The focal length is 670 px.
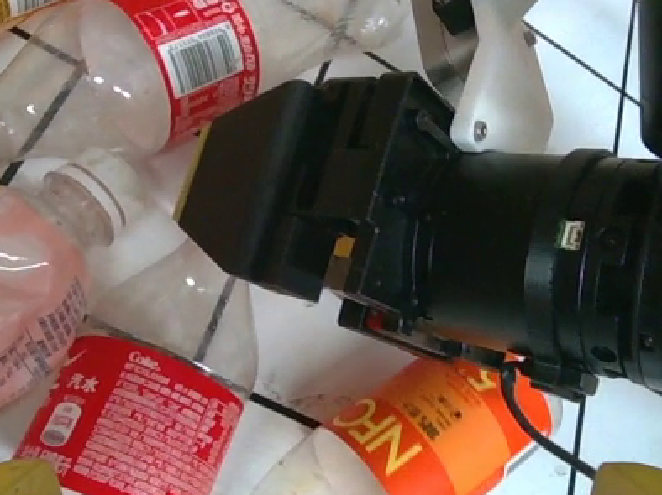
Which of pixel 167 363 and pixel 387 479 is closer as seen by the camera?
pixel 167 363

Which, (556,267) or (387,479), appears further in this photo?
(387,479)

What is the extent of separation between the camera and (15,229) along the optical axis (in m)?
0.195

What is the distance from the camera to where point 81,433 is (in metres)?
0.189

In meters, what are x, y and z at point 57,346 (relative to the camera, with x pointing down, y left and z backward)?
(0.031, 0.085, -0.204)

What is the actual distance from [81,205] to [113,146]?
0.106 feet

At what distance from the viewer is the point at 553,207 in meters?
0.161

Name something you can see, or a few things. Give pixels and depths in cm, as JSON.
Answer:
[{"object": "orange-labelled bottle", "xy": [437, 475], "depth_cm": 23.2}]

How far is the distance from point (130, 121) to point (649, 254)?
17.7 centimetres

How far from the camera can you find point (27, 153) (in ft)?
0.746

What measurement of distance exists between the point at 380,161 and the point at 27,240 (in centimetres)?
10.9

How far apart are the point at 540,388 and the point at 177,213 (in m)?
0.119

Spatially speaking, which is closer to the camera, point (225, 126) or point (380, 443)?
point (225, 126)

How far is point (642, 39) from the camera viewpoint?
0.422 feet

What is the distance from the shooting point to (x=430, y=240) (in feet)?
0.590

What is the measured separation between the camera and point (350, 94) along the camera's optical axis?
185 mm

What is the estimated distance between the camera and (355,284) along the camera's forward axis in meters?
0.166

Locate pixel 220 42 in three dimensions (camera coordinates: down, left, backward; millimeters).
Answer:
(-78, 42, -253)
